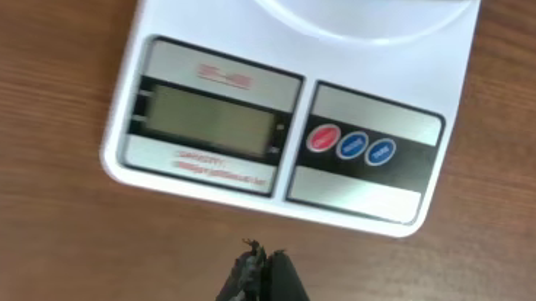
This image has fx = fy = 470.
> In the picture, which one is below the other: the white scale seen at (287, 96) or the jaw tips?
the jaw tips
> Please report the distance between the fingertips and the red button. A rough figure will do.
12 cm
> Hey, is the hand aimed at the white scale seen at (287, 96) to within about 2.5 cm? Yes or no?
yes
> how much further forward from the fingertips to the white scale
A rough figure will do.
12 cm
